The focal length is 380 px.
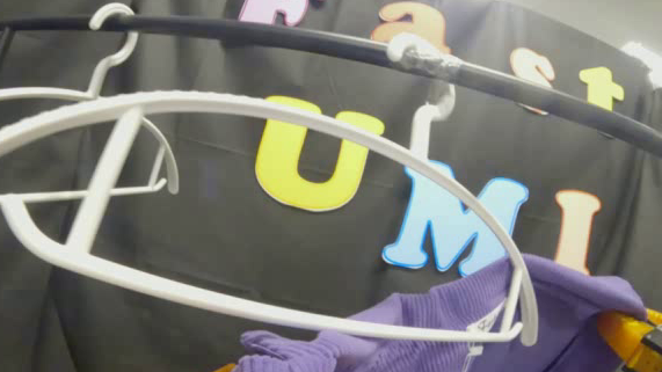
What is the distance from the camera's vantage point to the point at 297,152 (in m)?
1.010

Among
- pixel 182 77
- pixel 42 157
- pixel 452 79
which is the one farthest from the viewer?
pixel 182 77

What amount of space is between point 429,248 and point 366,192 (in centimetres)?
24.2

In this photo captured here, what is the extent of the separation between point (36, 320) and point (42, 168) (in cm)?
54.9

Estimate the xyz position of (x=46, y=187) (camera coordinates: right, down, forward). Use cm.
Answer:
(-77.4, 0.9, 80.1)

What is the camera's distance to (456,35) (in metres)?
1.061

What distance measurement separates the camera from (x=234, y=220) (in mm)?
974

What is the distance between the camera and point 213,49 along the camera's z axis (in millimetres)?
1034

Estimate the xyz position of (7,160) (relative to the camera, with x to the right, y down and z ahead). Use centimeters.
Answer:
(-82.9, -7.2, 68.8)

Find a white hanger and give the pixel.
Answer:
(245,103)

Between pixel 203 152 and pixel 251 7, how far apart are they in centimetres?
57.0

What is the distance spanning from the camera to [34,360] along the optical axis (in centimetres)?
76.6

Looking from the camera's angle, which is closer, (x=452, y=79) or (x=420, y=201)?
(x=452, y=79)

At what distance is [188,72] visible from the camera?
40.15 inches

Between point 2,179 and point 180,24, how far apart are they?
0.863 metres

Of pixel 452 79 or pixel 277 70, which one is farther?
pixel 277 70

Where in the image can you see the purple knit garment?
(430, 366)

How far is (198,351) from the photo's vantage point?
35.90 inches

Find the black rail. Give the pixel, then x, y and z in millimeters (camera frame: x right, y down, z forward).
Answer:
(291, 36), at (-23, -115, 232)

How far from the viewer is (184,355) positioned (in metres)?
0.911
